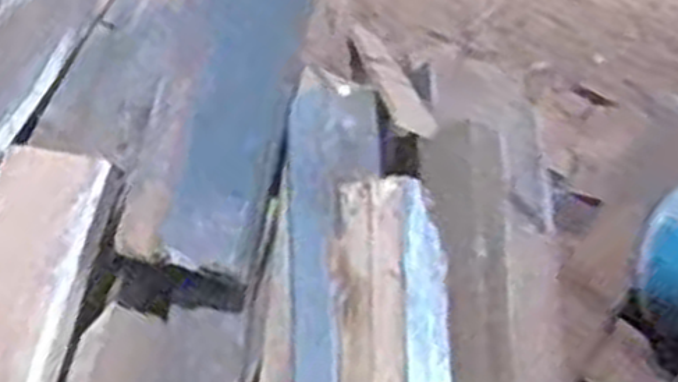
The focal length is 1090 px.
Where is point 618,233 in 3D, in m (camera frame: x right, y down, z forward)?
(0.268, 0.043, 1.108)

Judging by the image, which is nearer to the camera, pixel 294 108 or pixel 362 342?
pixel 362 342

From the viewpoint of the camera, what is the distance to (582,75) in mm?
1232

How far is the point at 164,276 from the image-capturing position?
92.5 cm

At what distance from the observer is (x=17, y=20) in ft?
3.798

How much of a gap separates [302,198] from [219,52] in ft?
0.499

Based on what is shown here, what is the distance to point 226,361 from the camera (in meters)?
0.894

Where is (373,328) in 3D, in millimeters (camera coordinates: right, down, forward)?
(28, 112, 900)

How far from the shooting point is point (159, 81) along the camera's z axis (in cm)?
100.0

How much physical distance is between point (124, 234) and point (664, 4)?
0.750 metres

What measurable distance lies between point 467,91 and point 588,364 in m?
0.289

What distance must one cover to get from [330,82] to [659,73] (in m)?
0.413

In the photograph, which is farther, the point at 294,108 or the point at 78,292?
the point at 294,108

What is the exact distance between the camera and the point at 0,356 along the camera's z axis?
0.896m

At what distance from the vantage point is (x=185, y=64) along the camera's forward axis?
3.268ft

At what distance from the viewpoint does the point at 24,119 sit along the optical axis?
40.42 inches

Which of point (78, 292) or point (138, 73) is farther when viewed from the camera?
point (138, 73)

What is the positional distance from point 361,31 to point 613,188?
0.311m

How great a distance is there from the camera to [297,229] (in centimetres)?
98.1

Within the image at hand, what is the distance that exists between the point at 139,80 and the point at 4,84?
0.565ft

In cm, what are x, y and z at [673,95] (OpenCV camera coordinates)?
(34.9, -9.9, 122.9)
